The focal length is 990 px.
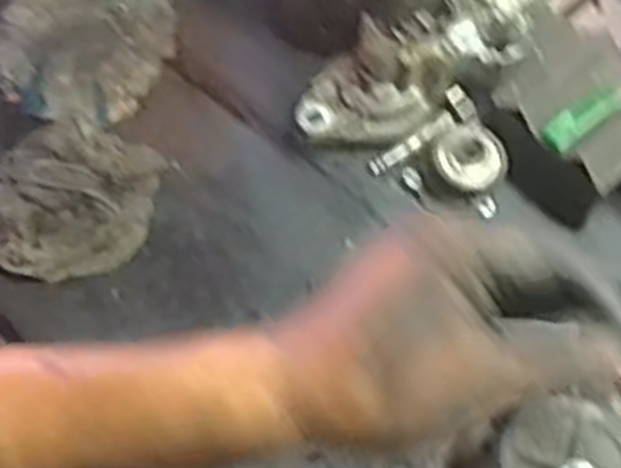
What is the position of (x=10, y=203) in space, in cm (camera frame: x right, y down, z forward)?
(-25.7, -2.6, 85.1)

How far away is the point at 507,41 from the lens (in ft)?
2.758

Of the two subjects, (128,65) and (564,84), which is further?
(128,65)

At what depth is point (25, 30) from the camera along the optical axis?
95.3cm

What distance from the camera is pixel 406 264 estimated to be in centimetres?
37.2

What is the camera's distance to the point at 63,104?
3.014ft

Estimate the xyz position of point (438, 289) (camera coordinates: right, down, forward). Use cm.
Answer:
(4.7, 2.1, 36.4)

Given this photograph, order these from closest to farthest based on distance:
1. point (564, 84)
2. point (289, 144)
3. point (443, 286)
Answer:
point (443, 286) → point (564, 84) → point (289, 144)

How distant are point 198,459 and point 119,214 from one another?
0.490m

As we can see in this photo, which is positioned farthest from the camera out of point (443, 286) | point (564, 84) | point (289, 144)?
point (289, 144)

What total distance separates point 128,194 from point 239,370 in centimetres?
50.9

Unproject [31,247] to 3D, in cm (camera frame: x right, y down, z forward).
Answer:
(-23.3, 1.1, 82.7)

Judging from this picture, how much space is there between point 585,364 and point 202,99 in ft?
2.122

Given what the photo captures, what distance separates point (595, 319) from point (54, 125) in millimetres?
641

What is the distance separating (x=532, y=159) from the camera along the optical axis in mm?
819

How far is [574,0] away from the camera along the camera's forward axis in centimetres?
151.0

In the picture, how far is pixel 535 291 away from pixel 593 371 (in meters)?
0.036

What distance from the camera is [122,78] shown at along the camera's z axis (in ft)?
3.075

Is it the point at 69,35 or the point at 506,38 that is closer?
the point at 506,38

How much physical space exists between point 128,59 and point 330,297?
0.632 m

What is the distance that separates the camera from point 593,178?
0.799 m

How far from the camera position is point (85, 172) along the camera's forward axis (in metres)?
0.871

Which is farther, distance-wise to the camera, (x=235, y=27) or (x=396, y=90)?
(x=235, y=27)
